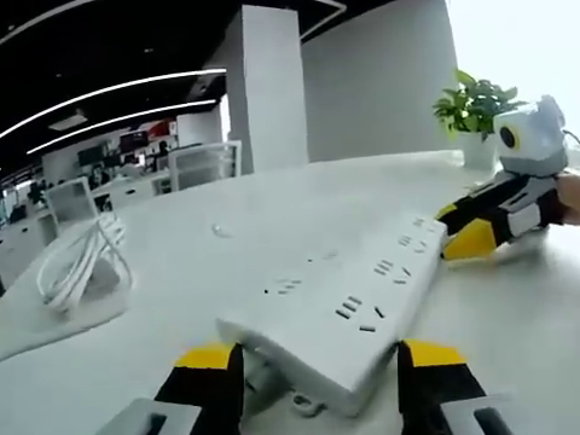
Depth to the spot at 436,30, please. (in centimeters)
Depth: 169.2 centimeters.
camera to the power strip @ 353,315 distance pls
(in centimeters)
Roughly 11.5 centimeters from the viewpoint.
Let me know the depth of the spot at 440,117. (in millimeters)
Close to 852 millimeters.
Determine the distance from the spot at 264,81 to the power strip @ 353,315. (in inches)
They're about 129.0 inches apart.
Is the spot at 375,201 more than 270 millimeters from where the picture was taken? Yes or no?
Yes.
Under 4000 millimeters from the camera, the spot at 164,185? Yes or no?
Yes.
